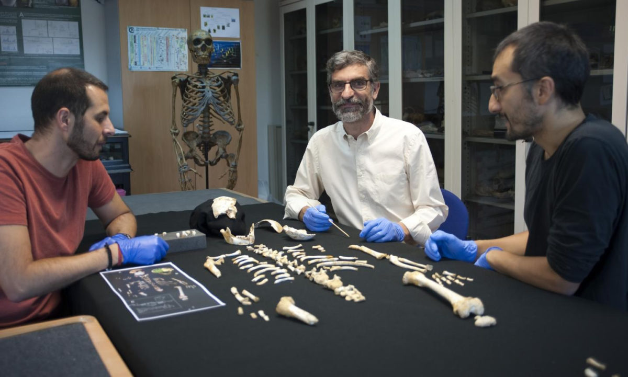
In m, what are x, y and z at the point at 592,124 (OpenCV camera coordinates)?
(0.74, -0.17, 1.47)

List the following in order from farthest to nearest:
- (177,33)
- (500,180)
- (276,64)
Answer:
1. (276,64)
2. (177,33)
3. (500,180)

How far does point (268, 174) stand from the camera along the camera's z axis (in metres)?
6.51

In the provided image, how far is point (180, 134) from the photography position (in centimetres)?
507

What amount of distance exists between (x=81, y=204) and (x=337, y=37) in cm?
361

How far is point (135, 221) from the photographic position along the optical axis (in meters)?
2.35

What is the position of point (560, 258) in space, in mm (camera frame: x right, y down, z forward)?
(635, 181, 1421)

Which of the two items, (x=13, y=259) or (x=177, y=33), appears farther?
(x=177, y=33)

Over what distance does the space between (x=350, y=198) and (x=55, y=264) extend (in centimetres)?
142

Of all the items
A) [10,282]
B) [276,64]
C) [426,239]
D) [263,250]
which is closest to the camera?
[10,282]

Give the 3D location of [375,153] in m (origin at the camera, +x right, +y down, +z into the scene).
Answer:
(0.30, -0.17, 2.66)

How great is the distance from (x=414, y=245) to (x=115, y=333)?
4.40ft

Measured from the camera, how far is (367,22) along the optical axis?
15.6 feet

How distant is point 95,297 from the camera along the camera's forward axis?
154 cm

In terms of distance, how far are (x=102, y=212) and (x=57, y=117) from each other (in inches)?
21.6

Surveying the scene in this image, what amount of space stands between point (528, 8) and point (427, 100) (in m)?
1.10

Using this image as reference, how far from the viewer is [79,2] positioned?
16.6ft

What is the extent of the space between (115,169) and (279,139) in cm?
225

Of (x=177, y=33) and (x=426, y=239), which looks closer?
(x=426, y=239)

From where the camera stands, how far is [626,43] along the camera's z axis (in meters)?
2.88

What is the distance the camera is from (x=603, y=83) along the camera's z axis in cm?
308

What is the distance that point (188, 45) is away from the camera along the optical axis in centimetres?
434

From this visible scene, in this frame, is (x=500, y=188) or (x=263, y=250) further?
(x=500, y=188)
